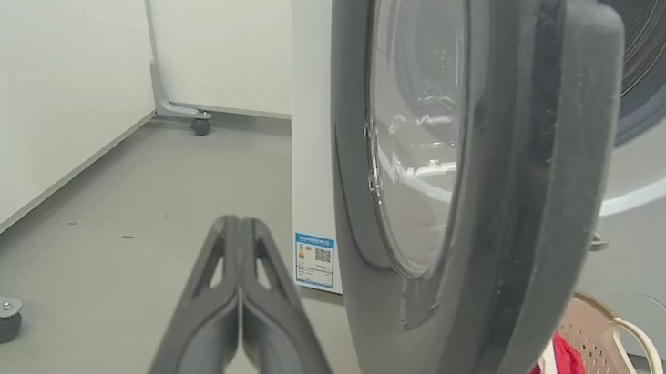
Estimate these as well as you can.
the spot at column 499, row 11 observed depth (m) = 0.141
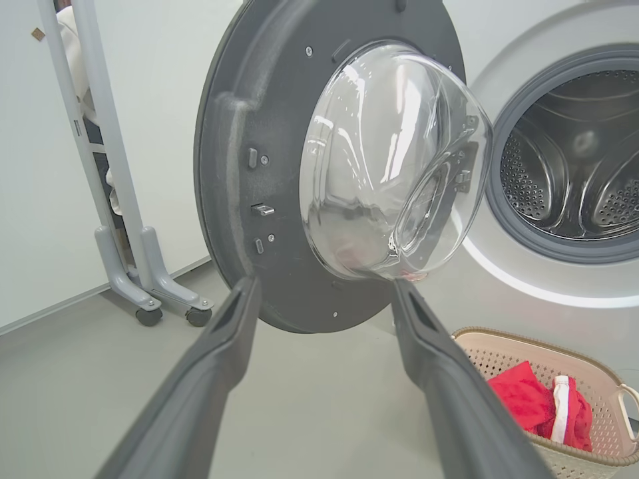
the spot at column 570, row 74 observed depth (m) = 0.442
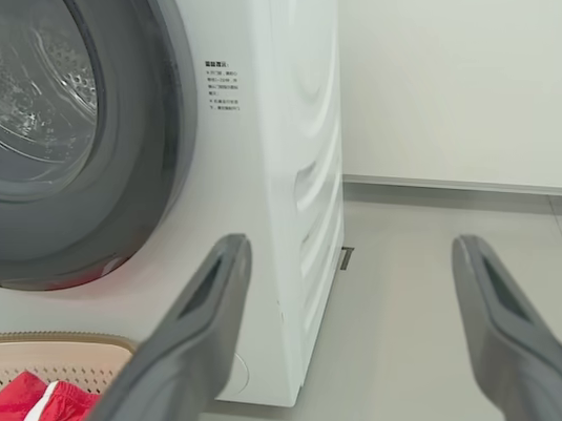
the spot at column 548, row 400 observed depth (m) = 0.067
